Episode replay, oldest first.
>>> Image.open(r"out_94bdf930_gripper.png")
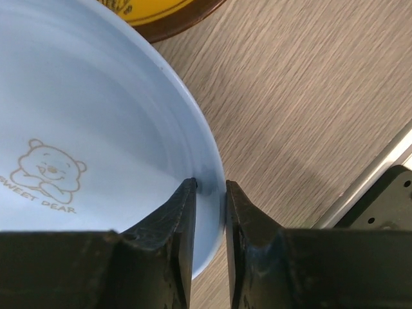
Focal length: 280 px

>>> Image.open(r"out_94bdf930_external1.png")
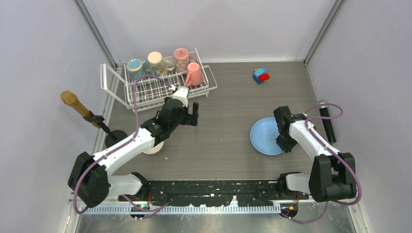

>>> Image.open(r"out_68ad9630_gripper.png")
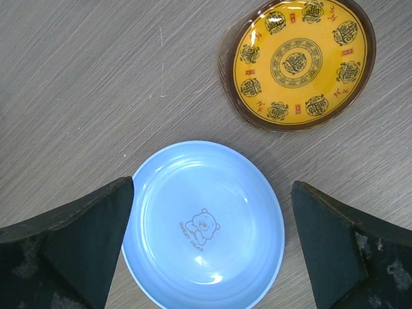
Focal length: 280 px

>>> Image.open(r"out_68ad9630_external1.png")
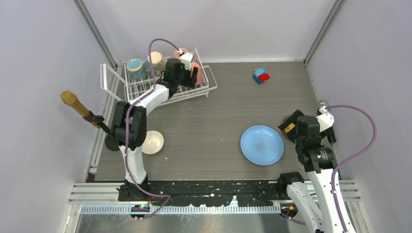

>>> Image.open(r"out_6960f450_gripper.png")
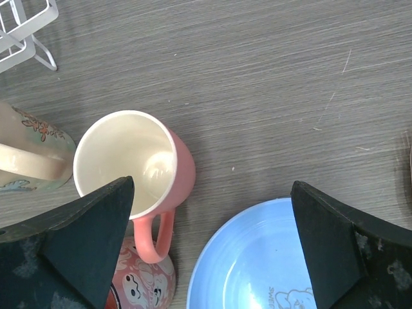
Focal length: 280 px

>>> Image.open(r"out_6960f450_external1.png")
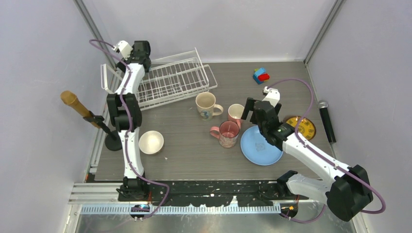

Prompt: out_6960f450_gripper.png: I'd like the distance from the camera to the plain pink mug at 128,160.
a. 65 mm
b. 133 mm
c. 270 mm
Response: c

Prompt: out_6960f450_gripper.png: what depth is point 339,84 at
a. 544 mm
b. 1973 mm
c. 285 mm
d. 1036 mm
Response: c

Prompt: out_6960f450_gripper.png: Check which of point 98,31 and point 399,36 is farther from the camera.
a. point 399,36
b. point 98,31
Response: b

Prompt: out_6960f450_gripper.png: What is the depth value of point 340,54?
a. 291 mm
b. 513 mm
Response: a

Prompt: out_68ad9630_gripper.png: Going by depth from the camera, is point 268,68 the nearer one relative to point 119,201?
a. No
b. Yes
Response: a

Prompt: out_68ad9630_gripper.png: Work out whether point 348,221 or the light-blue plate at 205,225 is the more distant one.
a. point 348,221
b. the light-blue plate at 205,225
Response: b

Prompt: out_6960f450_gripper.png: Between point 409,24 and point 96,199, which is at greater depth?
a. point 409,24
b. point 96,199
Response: a

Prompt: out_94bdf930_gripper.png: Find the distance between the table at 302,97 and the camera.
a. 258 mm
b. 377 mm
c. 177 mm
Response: c

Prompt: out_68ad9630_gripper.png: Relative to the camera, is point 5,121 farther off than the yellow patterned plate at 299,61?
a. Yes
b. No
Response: a

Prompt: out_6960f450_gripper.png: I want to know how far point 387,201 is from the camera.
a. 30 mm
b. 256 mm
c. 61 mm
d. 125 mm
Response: b

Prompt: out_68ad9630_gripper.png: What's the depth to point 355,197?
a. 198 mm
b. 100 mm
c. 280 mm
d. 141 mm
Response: c

